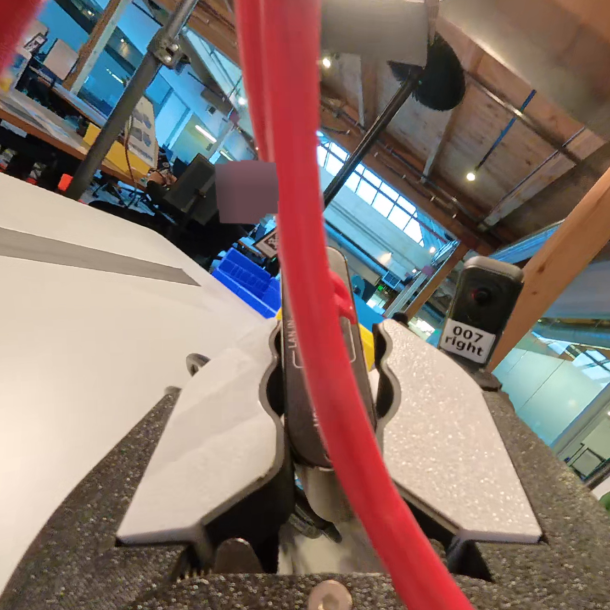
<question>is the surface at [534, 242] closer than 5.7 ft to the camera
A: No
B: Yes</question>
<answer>A</answer>
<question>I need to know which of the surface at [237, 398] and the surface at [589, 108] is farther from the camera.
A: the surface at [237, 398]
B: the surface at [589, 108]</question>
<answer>B</answer>
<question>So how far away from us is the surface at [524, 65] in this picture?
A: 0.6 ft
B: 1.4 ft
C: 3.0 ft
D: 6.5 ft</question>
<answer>D</answer>
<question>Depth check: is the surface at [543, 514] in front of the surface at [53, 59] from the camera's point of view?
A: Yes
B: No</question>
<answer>A</answer>
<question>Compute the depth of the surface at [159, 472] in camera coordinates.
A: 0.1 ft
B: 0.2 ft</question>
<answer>B</answer>
